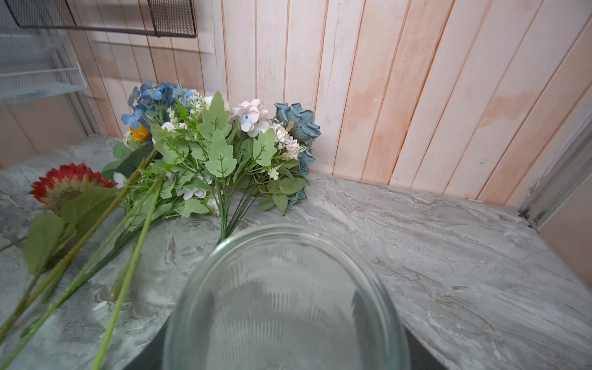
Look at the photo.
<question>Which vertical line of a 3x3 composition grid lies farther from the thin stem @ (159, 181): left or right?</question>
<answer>right</answer>
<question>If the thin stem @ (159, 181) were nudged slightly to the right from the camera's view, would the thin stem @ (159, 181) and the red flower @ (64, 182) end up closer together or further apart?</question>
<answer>further apart</answer>
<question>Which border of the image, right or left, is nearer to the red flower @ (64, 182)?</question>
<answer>left</answer>
